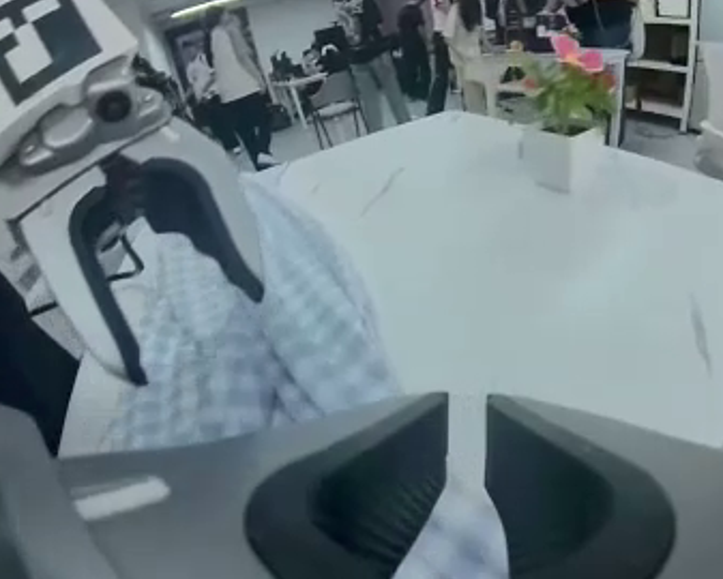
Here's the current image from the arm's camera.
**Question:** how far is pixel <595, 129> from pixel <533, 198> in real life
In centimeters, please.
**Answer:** 9.9 centimeters or so.

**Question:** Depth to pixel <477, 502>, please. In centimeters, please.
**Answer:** Estimated at 12.3 centimeters.

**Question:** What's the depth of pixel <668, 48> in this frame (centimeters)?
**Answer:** The depth is 147.7 centimeters.

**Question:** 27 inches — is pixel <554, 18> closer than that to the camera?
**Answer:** Nope.

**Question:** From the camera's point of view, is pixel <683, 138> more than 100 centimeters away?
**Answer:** Yep.

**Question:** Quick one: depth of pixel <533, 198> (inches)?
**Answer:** That's 11.6 inches.

